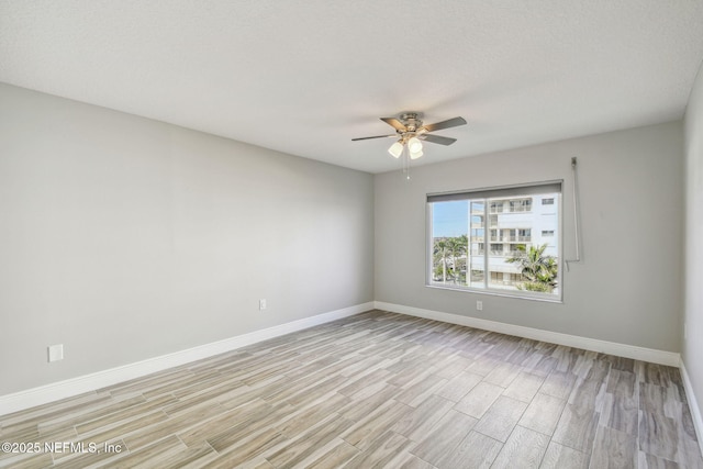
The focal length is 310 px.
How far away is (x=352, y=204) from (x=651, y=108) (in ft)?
12.5

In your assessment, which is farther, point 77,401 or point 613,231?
point 613,231

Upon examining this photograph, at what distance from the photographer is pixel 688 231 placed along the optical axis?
110 inches

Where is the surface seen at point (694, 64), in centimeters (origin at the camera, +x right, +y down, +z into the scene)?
(234, -116, 213)

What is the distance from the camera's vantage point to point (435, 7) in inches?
63.6

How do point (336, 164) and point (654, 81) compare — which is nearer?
point (654, 81)

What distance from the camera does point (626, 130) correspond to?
3.46m

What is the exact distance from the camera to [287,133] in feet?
11.8

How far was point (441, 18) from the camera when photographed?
1.70 meters

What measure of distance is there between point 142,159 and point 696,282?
4.86 m

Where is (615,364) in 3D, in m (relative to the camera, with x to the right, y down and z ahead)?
(2.78, 1.37, 3.29)

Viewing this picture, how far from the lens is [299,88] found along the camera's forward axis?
8.20 feet

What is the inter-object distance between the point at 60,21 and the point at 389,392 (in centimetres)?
338

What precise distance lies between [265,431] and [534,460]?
1747 millimetres

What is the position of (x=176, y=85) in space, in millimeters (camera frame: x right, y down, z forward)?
(-1381, -1178, 2459)

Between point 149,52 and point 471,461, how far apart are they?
10.8 ft

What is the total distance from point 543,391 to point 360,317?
2867 millimetres

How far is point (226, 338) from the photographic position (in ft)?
12.2

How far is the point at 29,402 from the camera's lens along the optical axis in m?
2.47

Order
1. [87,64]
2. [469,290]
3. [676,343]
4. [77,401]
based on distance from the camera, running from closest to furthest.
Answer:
[87,64]
[77,401]
[676,343]
[469,290]

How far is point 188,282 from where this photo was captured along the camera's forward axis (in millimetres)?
3430

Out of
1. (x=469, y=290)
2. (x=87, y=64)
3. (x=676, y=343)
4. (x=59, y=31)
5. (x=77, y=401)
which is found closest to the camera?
(x=59, y=31)

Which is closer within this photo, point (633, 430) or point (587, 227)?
point (633, 430)
